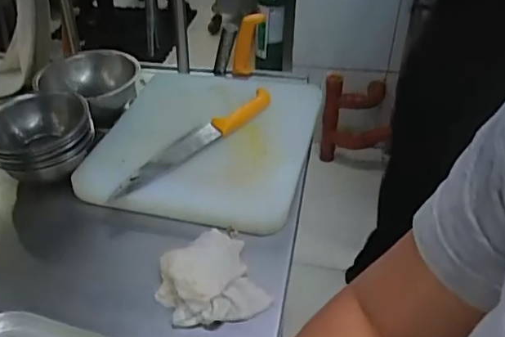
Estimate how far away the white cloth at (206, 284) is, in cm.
67.2
